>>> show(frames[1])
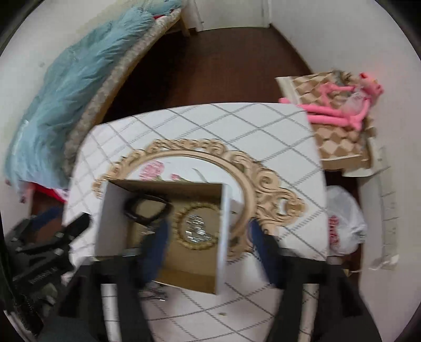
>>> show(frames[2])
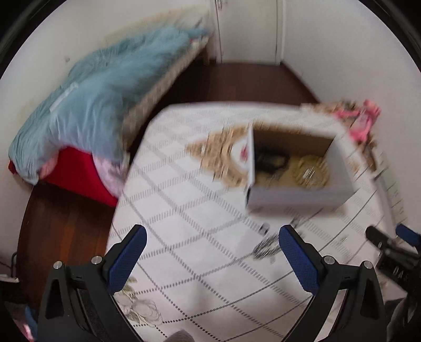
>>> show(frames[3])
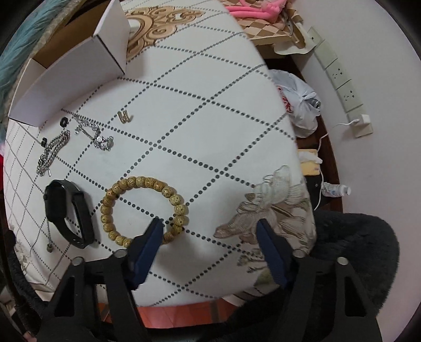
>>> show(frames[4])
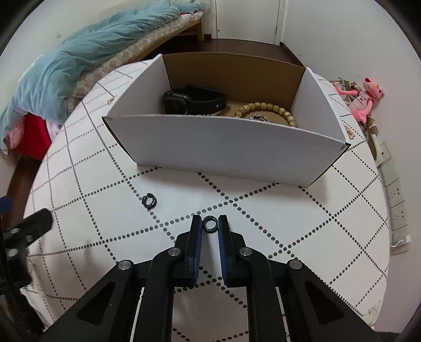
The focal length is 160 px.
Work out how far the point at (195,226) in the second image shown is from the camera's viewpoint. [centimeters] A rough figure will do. 25 cm.
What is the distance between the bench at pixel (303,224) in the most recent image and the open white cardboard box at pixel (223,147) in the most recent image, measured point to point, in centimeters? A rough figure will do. 10 cm.
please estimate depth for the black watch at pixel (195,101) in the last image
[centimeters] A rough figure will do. 16 cm.
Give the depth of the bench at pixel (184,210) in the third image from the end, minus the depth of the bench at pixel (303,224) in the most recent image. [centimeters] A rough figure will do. 14 cm.
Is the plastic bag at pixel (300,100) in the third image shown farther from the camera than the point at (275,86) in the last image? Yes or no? Yes.
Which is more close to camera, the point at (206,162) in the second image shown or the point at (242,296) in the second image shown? The point at (242,296) in the second image shown.
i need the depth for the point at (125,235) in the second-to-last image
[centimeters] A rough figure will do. 13 cm.
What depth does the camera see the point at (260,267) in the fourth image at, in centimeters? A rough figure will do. 7 cm.
